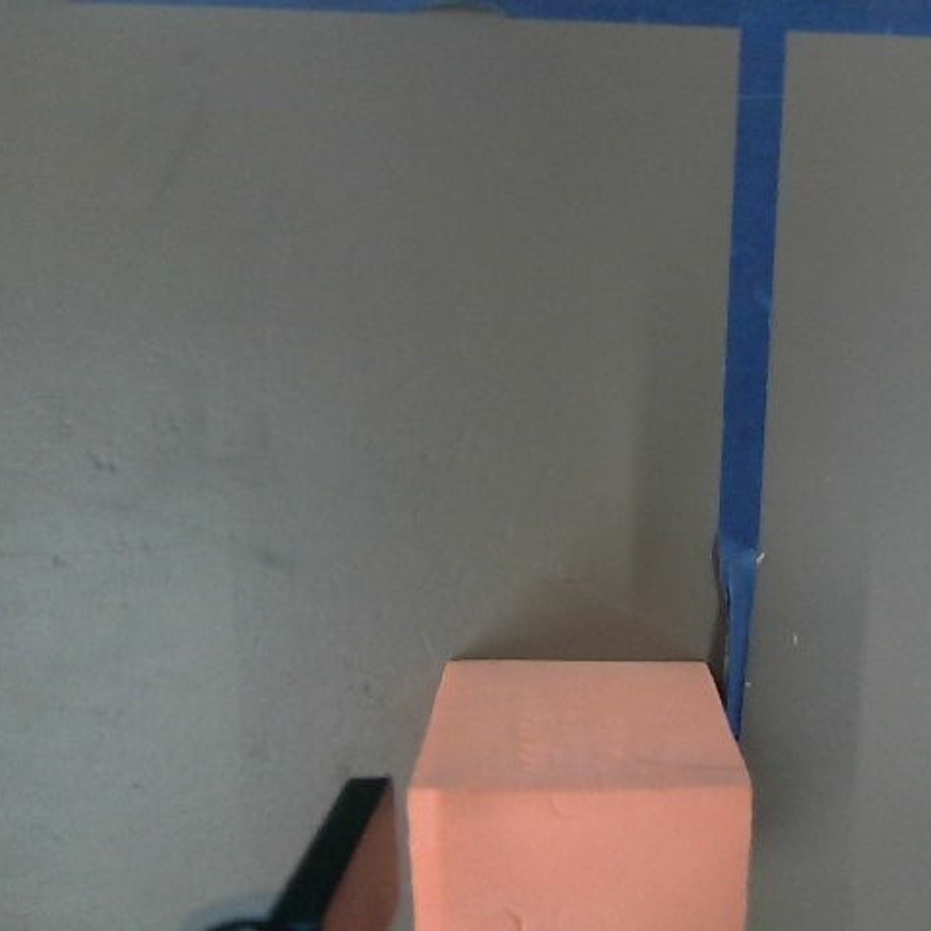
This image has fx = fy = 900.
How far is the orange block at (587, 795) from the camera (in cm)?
15.2
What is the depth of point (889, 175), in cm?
19.6
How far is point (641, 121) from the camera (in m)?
0.192
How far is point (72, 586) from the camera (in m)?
0.205
